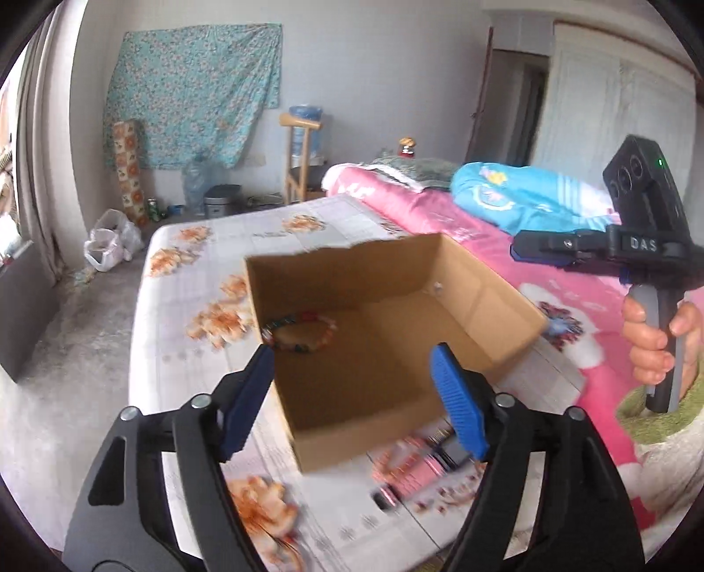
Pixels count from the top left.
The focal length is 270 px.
The point at column 429, row 128 has a depth from the camera of 86.2 in.
Depth-wise, of the point at column 306, row 242 and the point at column 372, row 204, the nearer is the point at column 306, row 242.
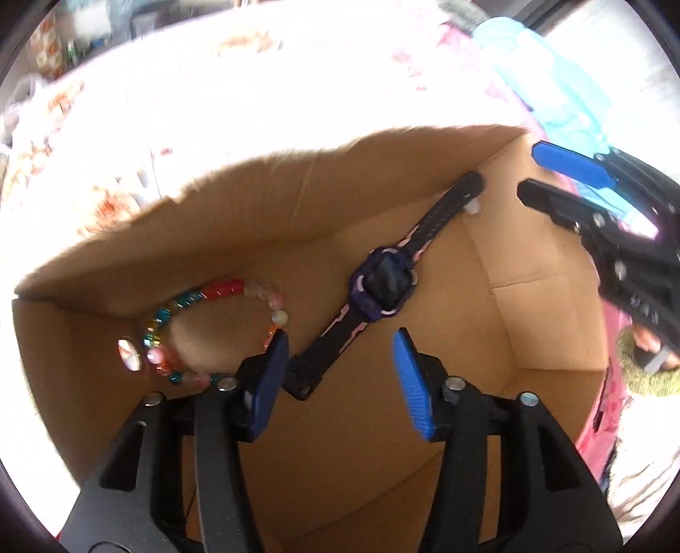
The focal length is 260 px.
The point at column 246, row 289 has a depth from the camera of 6.0 in.
